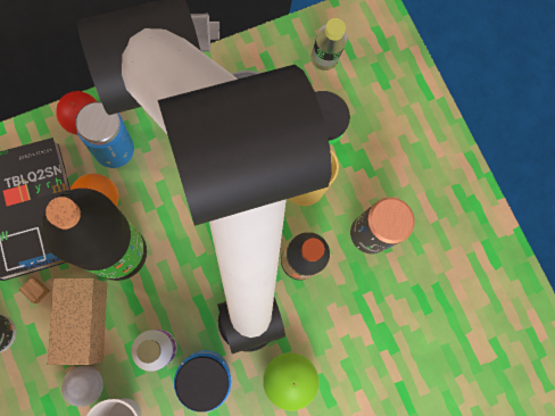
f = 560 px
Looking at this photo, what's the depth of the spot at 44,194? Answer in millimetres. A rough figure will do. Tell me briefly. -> Somewhere near 836 millimetres.
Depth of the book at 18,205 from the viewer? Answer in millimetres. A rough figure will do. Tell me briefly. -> That's 829 millimetres.
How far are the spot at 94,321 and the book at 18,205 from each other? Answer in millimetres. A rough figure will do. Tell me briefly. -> 219 millimetres or so.
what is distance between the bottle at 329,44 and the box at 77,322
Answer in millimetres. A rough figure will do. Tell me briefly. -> About 553 millimetres apart.
